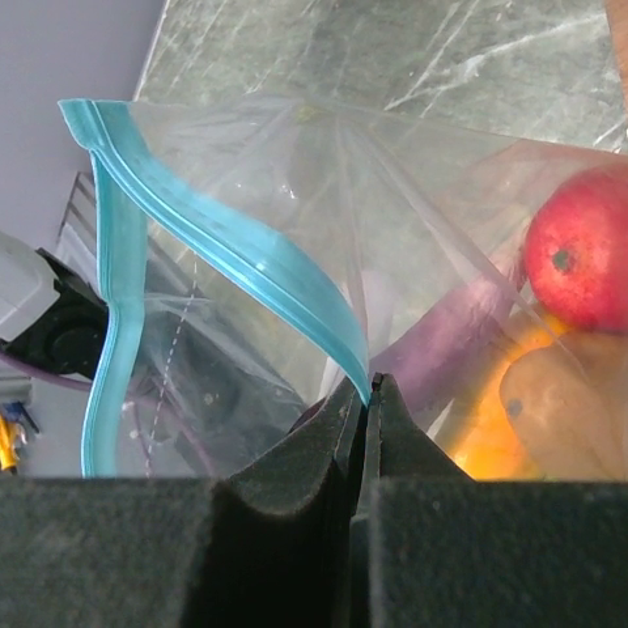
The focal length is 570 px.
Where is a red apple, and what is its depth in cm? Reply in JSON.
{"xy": [623, 241], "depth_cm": 22.6}
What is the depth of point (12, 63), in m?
0.572
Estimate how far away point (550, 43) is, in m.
0.322
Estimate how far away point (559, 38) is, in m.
0.319
